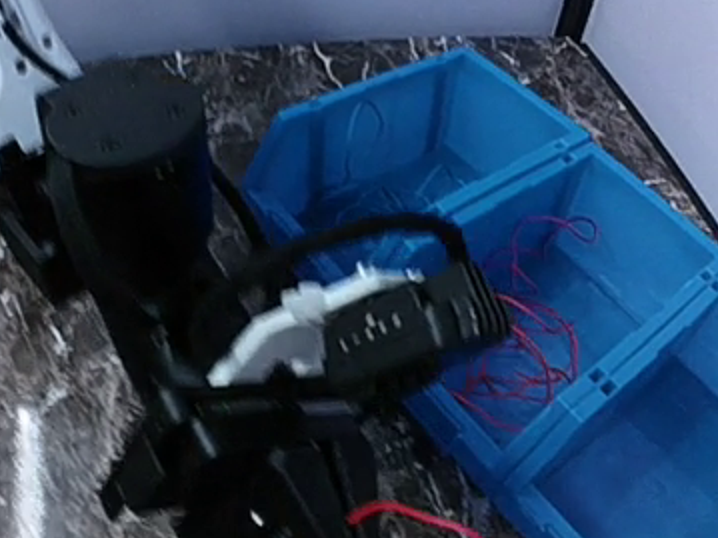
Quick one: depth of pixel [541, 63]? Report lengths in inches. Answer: Pixel [541, 63] sits about 31.7 inches away.
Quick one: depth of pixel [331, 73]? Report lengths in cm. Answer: Around 74.8 centimetres.
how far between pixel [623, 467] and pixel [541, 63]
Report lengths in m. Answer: They're about 0.526 metres apart.
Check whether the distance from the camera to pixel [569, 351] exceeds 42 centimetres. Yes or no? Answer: yes
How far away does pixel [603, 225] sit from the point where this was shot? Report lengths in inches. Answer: I'd estimate 21.4 inches.
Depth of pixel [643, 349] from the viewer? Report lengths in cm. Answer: 40.4 centimetres.
